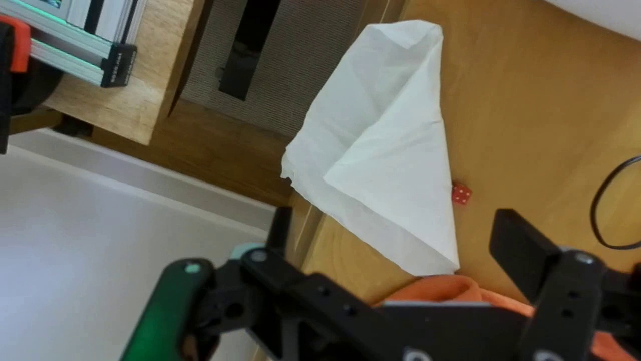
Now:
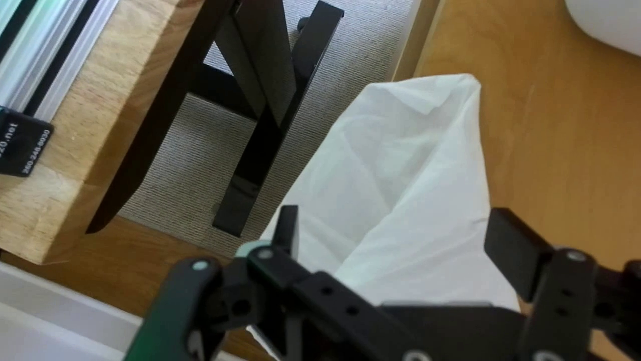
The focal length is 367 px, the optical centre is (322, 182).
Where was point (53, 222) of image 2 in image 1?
[150, 118]
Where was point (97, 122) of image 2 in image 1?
[167, 43]
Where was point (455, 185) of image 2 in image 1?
[419, 103]
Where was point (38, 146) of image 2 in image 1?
[130, 64]
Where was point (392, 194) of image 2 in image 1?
[380, 105]
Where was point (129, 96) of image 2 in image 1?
[188, 21]
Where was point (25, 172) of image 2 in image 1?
[125, 83]
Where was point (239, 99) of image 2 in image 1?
out of view
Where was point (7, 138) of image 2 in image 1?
[117, 64]
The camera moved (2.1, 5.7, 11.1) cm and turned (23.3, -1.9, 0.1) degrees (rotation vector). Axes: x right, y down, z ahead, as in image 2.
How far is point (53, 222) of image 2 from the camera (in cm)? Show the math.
Match in image 1: (150, 118)
Lens distortion: small
Corrected for the turn = (150, 118) rotated by (-23.3, 1.9, -0.1) degrees = (163, 270)
Shift in x = 163 - 53 = 110 px
Pixels from centre = 163 - 322 = -159 px
Depth = (focal length * move right - pixels from centre * move ahead) / shift = (367 * 2.1 - (-159) * 11.1) / 110 = (770.7 - (-1764.9)) / 110 = 2535.6 / 110 = 23.1 cm
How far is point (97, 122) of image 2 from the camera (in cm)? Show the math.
Match in image 1: (167, 43)
Lens distortion: small
Corrected for the turn = (167, 43) rotated by (-23.3, 1.9, -0.1) degrees = (190, 199)
Shift in x = 190 - 97 = 93 px
Pixels from centre = 190 - 322 = -132 px
Depth = (focal length * move right - pixels from centre * move ahead) / shift = (367 * 2.1 - (-132) * 11.1) / 93 = (770.7 - (-1465.2)) / 93 = 2235.9 / 93 = 24.0 cm
